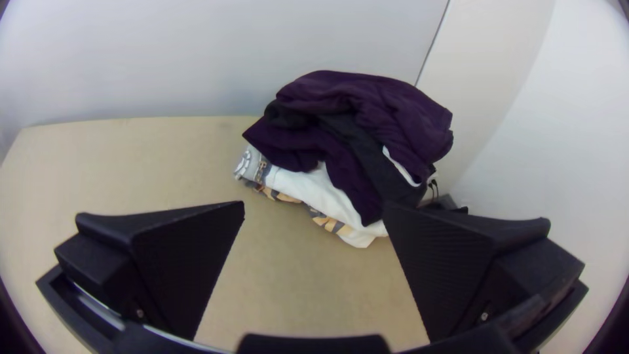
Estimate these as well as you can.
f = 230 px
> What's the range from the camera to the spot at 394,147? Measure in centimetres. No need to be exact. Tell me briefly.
Around 27 cm.
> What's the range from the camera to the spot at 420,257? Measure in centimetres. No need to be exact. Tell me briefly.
Around 7 cm.
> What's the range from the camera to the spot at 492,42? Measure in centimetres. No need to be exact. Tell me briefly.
Around 62 cm.
